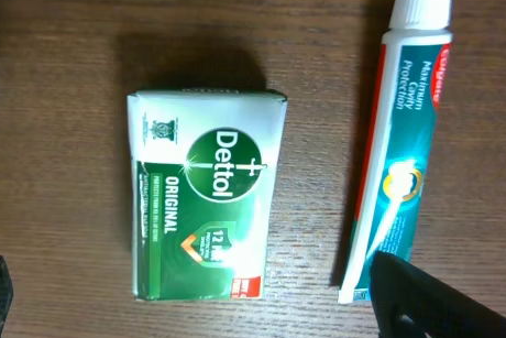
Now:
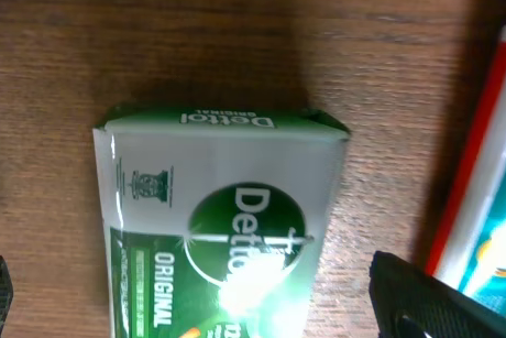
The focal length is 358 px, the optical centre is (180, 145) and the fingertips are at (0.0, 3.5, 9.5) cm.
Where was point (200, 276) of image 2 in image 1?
[195, 194]
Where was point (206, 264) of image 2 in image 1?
[199, 184]
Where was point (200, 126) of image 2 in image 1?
[194, 92]
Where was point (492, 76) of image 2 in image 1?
[378, 65]
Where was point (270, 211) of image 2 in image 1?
[238, 147]
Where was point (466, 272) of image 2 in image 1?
[378, 201]
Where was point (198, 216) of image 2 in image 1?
[193, 150]
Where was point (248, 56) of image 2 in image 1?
[224, 55]
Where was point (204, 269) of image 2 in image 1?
[198, 188]
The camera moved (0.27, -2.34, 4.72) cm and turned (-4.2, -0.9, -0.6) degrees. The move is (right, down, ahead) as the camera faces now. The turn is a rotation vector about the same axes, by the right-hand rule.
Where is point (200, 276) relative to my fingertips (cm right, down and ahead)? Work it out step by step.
Same point in image 1: (195, 194)
Lens distortion: small
Without the rotation = (195, 194) rotated by (4.2, 0.9, 0.6) degrees = (200, 168)
Parallax in y = 168 − 276 = -108 px
Pixels from centre = 168 − 145 = 23 px
Depth = (focal length × move down − pixels from centre × move ahead) ÷ parallax = (358 × (-2.34) − 23 × 4.72) ÷ (-108) = (-837.72 − 108.56) ÷ (-108) = -946.28 ÷ (-108) = 8.8 cm
Right of the camera = (x − centre x) × depth ÷ focal length = (200 − 180) × 8.8 ÷ 358 = 0.5 cm
Down from the camera = (y − centre y) × depth ÷ focal length = (276 − 145) × 8.8 ÷ 358 = 3.2 cm
From the fingertips = (right, down, depth) − fingertips = (0.5, 3.2, 8.8) − (0.0, 3.5, 9.5) = (0.5, -0.3, -0.7) cm
If I closed now, would that point be between the fingertips? yes
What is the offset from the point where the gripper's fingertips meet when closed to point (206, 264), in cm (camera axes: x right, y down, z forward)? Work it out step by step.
Same point in image 1: (199, 184)
Lens distortion: small
Without the rotation = (199, 184) rotated by (4.2, 0.9, 0.6) degrees = (204, 158)
Parallax in y = 158 − 264 = -106 px
Pixels from centre = 158 − 145 = 13 px
Depth = (focal length × move down − pixels from centre × move ahead) ÷ parallax = (358 × (-2.34) − 13 × 4.72) ÷ (-106) = (-837.72 − 61.36) ÷ (-106) = -899.08 ÷ (-106) = 8.5 cm
Right of the camera = (x − centre x) × depth ÷ focal length = (206 − 180) × 8.5 ÷ 358 = 0.6 cm
Down from the camera = (y − centre y) × depth ÷ focal length = (264 − 145) × 8.5 ÷ 358 = 2.8 cm
From the fingertips = (right, down, depth) − fingertips = (0.6, 2.8, 8.5) − (0.0, 3.5, 9.5) = (0.6, -0.7, -1.0) cm
If I closed now, would that point be between the fingertips? maybe
